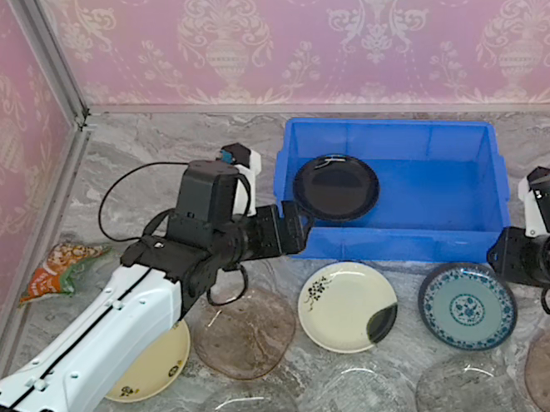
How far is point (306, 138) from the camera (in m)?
1.133
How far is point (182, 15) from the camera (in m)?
1.106
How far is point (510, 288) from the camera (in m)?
0.976
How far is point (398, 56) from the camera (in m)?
1.169
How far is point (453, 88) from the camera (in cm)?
124.0
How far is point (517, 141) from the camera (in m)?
1.189
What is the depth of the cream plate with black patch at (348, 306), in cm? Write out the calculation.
Real size ≈ 15.7 cm
Opposite edges: (298, 306), (399, 306)
Size in the image = 399 - 298 = 101 px
Focal length ≈ 620 px
Depth = focal length * real size / size in the image = 620 * 15.7 / 101 = 96.4 cm
